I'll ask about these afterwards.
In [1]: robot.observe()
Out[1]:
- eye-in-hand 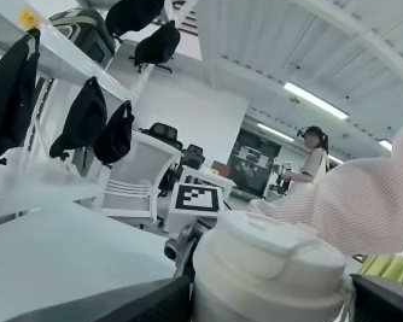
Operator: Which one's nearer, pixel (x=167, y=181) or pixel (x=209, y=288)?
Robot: pixel (x=209, y=288)
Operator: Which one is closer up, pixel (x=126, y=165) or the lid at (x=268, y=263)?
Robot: lid at (x=268, y=263)
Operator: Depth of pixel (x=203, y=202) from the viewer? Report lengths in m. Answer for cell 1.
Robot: 0.217
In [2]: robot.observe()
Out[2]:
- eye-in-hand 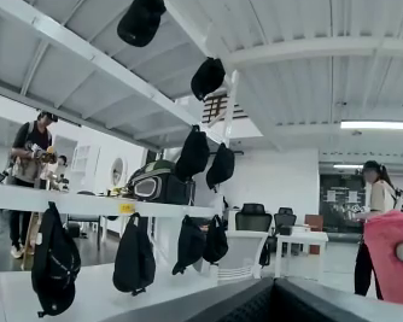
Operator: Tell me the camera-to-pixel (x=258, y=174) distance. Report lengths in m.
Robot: 4.824
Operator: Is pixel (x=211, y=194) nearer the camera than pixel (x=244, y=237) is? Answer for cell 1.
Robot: No
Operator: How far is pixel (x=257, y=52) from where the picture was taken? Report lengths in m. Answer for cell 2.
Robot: 1.969
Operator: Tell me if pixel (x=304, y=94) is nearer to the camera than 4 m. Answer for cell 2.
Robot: Yes
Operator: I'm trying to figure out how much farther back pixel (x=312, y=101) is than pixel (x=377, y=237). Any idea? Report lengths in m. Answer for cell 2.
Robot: 2.533
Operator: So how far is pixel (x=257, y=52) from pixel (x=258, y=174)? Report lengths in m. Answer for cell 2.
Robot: 3.432
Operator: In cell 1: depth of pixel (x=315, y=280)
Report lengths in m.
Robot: 0.057
